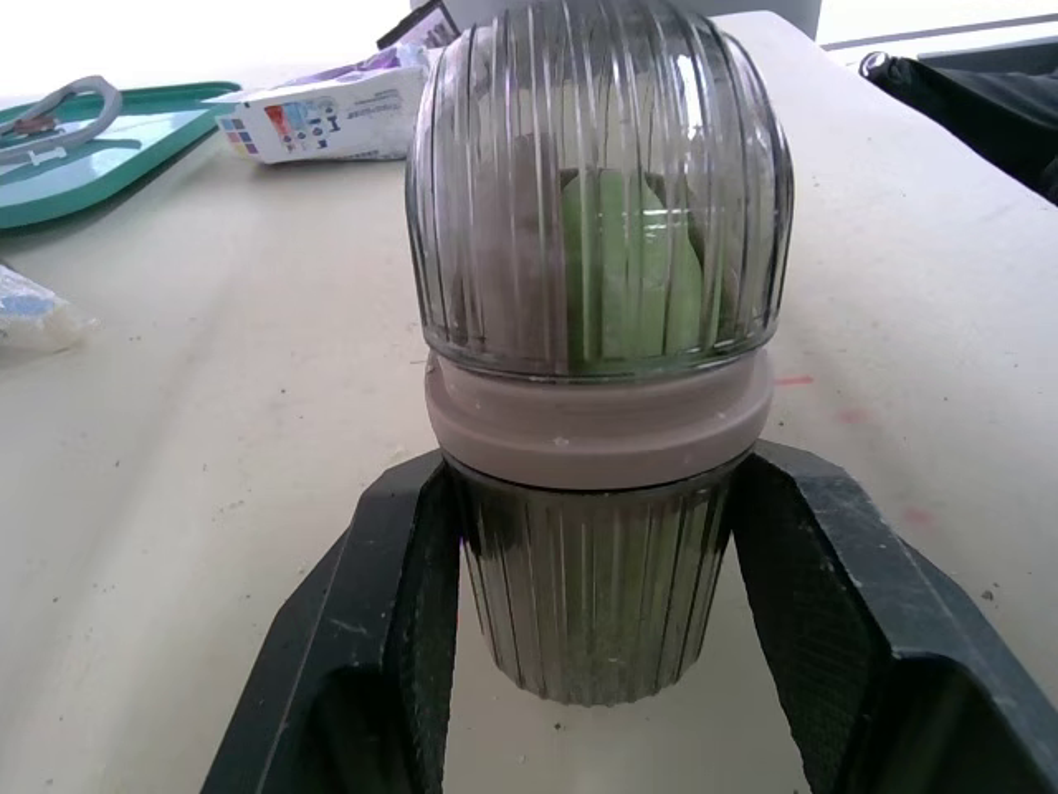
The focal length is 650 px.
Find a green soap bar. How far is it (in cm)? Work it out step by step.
Pixel: (615, 296)
Edges: (567, 271), (699, 265)
Size in pixels = √((699 − 567)² + (271 − 265)²) = 132 px
True size ≈ 1.4 cm
Depth = focal length × true size / size in pixels = 650 × 1.4 / 132 = 6.9 cm
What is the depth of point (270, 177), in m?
0.379
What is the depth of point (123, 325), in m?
0.267
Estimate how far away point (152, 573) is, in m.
0.166
